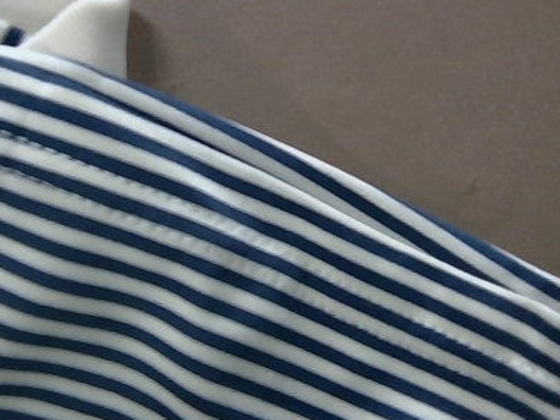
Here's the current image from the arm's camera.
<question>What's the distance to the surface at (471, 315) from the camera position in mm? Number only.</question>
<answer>144</answer>
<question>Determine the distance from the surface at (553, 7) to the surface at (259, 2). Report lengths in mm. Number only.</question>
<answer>70</answer>
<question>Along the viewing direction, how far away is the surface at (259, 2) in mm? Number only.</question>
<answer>153</answer>
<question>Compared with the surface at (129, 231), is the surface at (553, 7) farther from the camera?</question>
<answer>yes</answer>
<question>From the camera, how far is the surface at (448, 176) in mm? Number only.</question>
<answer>155</answer>
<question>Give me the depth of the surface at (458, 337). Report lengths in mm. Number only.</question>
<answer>144</answer>
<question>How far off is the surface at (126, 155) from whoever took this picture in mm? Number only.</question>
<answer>134</answer>
